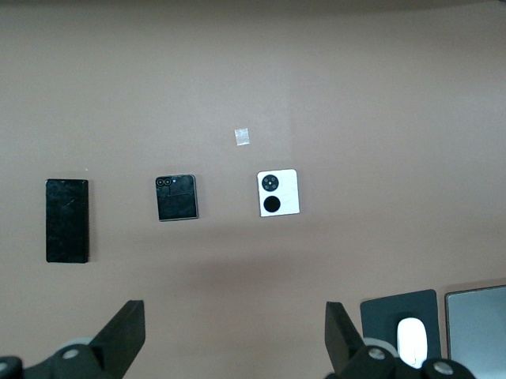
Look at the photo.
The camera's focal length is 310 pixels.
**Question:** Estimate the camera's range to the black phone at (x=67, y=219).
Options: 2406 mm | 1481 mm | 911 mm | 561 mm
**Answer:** 561 mm

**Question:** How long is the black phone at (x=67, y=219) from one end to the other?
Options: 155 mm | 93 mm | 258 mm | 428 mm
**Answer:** 155 mm

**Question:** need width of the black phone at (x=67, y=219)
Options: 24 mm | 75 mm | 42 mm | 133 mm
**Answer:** 75 mm

